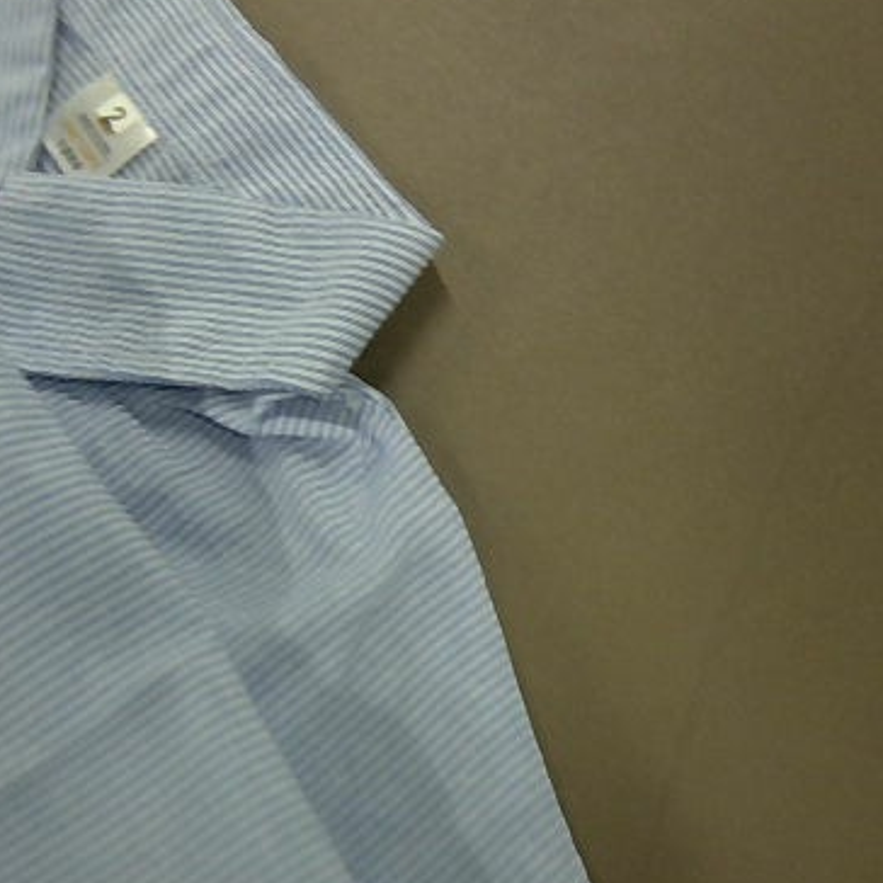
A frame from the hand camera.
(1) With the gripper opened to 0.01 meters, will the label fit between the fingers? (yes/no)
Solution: No
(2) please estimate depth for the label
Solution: Roughly 0.274 meters
